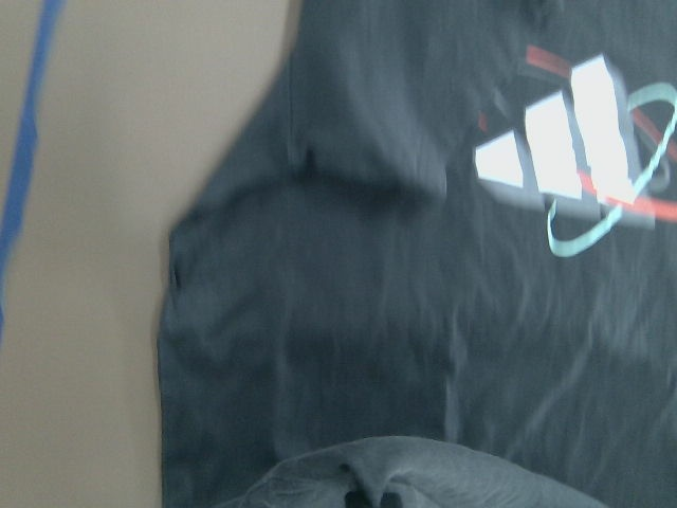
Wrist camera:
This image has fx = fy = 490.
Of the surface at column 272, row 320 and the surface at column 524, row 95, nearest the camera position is the surface at column 272, row 320.
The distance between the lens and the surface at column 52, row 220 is 26 centimeters.
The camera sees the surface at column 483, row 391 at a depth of 34 centimeters.
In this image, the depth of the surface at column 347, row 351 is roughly 31 centimeters.
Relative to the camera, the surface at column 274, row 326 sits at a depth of 30 centimeters.
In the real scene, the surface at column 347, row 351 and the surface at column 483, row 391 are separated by 11 centimeters, point to point.
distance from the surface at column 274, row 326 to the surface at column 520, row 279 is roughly 18 centimeters
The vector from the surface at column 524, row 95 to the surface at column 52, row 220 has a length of 31 centimeters.
